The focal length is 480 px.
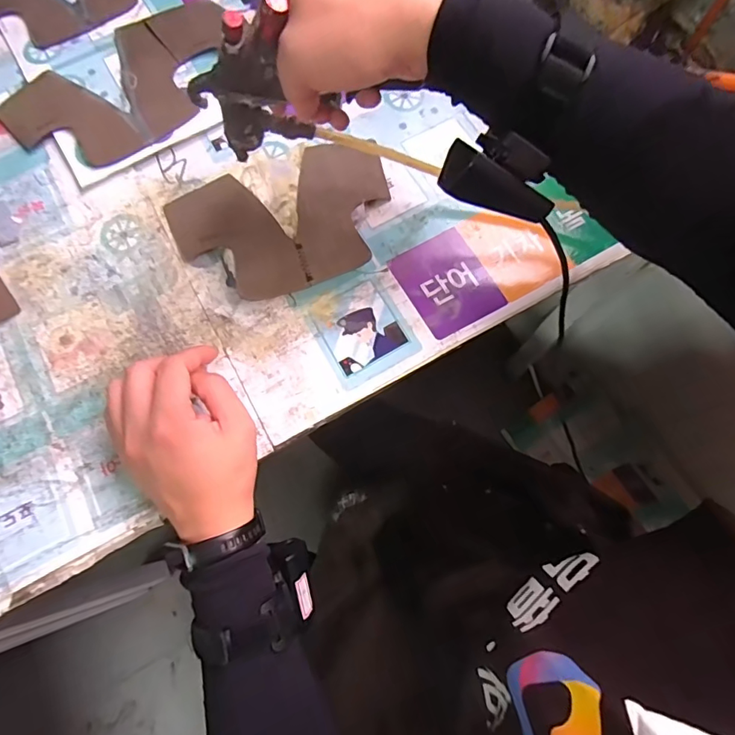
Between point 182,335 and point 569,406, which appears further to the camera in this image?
point 569,406

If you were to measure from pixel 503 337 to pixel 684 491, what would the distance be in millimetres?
473

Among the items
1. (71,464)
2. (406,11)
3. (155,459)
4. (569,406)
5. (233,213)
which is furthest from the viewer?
(569,406)

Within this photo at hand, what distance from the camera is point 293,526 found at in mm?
1076

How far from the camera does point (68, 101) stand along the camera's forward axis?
46.6cm

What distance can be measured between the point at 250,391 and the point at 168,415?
0.086 metres

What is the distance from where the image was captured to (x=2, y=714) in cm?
118.6

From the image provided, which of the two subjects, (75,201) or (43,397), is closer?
(43,397)

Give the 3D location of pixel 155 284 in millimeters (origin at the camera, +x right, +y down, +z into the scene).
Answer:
(-185, -73, 418)

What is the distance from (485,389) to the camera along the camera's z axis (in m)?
1.148

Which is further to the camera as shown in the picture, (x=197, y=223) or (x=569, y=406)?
(x=569, y=406)

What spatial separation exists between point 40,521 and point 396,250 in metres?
0.351

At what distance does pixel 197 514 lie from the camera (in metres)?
0.326

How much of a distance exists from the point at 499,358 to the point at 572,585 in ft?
2.766

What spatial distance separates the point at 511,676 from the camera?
30.2cm

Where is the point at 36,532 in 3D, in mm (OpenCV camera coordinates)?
(-246, 122, 357)

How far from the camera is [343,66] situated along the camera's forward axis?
0.265m

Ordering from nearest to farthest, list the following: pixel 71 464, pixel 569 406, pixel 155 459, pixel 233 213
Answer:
pixel 155 459 < pixel 71 464 < pixel 233 213 < pixel 569 406

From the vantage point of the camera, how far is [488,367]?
114.3 cm

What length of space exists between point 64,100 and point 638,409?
2.894 feet

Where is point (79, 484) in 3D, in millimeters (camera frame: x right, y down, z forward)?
(-221, 89, 369)

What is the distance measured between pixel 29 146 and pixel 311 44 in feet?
1.185

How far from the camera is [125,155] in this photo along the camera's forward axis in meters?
0.452
